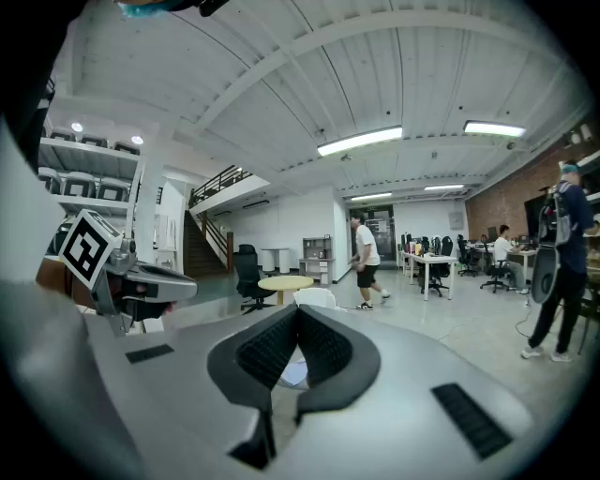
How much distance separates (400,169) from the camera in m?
2.85

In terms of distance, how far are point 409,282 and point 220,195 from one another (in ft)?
20.83

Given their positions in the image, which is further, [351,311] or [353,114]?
[351,311]

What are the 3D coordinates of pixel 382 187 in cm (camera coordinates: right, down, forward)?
(247.9, -148.2, 377.1)

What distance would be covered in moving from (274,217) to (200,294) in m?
3.37

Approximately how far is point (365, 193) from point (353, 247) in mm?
2619

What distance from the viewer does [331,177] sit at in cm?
353.4

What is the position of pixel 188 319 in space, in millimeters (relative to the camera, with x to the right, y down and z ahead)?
(-1516, 1117, 1465)

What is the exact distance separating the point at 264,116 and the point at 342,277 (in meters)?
4.41

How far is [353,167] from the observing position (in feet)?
9.80

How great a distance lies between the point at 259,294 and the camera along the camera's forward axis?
1.82 meters

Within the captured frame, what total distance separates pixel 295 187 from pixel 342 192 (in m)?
1.57

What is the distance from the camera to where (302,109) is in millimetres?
1499

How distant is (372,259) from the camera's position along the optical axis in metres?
1.96

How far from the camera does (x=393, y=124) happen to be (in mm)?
1565

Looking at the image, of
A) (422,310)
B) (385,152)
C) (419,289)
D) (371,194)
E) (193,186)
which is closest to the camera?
(422,310)

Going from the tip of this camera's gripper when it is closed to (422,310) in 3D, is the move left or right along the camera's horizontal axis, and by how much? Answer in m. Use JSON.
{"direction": "right", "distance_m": 1.894}

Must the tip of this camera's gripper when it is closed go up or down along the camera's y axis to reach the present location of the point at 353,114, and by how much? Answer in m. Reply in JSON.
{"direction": "up", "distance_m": 1.751}

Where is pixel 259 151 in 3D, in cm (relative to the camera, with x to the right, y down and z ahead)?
(-77.8, -162.5, 237.8)

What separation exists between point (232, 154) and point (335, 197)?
9.634 ft

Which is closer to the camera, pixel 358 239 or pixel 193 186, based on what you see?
pixel 358 239

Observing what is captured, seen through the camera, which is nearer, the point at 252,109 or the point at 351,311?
the point at 252,109

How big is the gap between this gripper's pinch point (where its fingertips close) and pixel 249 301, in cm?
271.8

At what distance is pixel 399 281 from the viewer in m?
3.24

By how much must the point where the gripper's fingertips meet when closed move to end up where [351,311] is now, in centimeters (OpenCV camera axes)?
(81.3, 113.3, 192.0)

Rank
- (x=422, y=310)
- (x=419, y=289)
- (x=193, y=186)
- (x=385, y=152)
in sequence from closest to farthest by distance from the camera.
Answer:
(x=422, y=310) < (x=385, y=152) < (x=419, y=289) < (x=193, y=186)

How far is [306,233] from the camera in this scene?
165.67 inches
